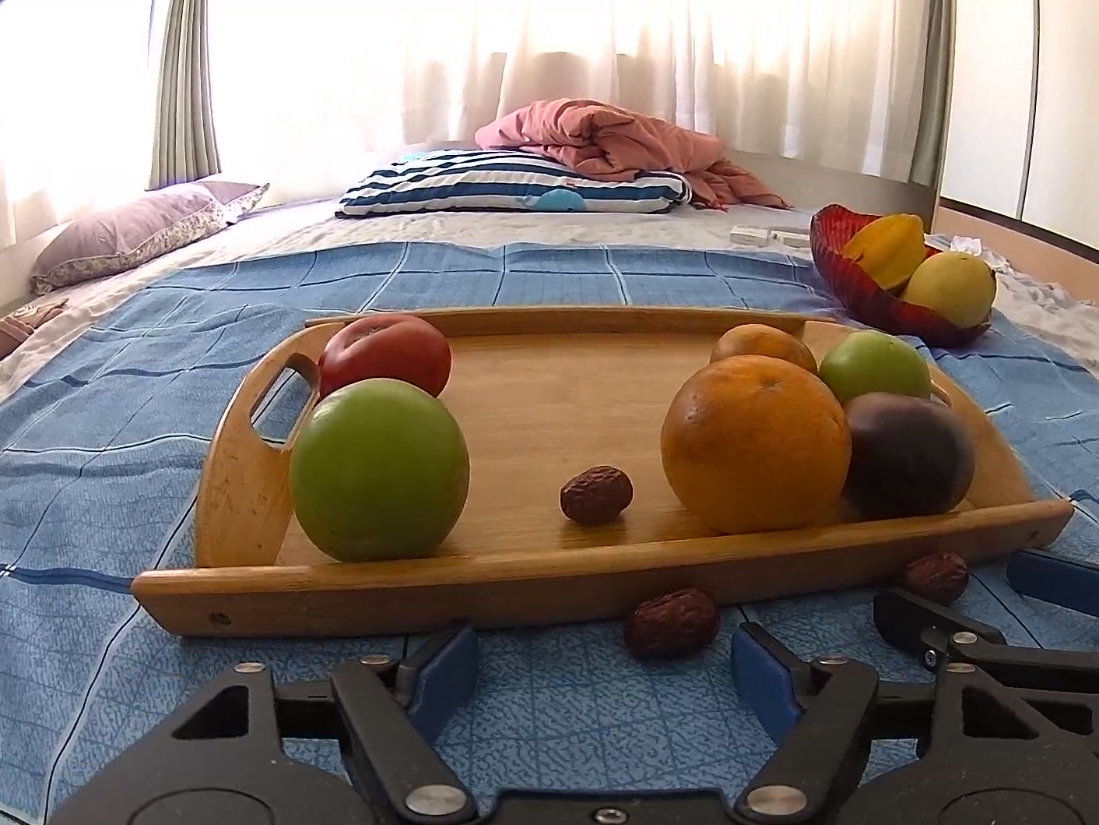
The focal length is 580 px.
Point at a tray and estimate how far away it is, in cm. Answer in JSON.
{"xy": [554, 392], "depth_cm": 29.9}
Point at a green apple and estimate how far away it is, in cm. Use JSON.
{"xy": [380, 459], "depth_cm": 15.6}
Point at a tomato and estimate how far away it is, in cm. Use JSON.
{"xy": [398, 346], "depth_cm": 25.1}
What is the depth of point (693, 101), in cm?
137.7
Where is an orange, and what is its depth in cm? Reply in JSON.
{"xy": [753, 437], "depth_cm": 18.0}
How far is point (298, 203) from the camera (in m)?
1.30
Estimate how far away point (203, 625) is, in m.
0.15
